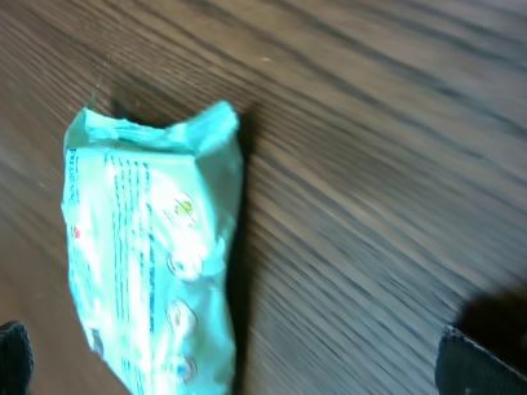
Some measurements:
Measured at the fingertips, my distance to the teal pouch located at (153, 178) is 5.2 cm.
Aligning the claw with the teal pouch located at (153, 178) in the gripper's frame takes 2.3 cm left and 2.4 cm up.
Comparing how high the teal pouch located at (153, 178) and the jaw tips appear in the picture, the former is higher.
